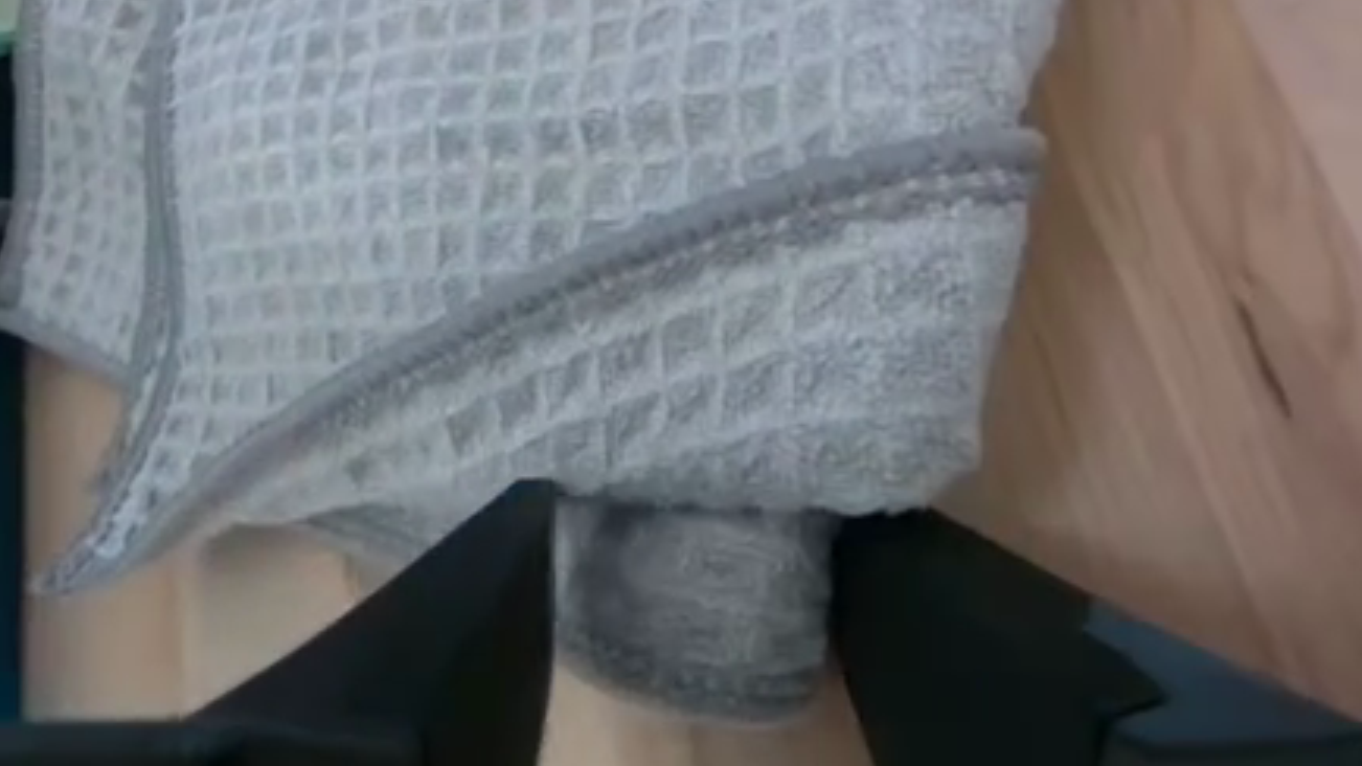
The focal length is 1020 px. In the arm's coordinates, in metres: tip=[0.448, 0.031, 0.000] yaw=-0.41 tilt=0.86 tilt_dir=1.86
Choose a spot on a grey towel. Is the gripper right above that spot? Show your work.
Grey towel: at (691, 613)
Going straight down, the gripper lands at: (683, 519)
Gap right in the image ≈ 0.003 m
Gap up in the image ≈ -0.010 m
Image right, in the arm's axes = (cos(yaw), sin(yaw)) = (cos(-0.41), sin(-0.41)) = (0.917, -0.399)
Image up, in the arm's axes = (-sin(yaw), cos(yaw)) = (0.399, 0.917)
Move = gap right × image right + gap up × image up = 0.003 × (0.917, -0.399) + (-0.010) × (0.399, 0.917) = (-0.001, -0.010) m
Goal = tip + move = (0.448, 0.031) + (-0.001, -0.010) = (0.447, 0.021) m
Distance to move = √((-0.001)² + (-0.010)²) = 0.010 m
Lined up (within 0.02 m)? 0.010 < 0.02, so yes
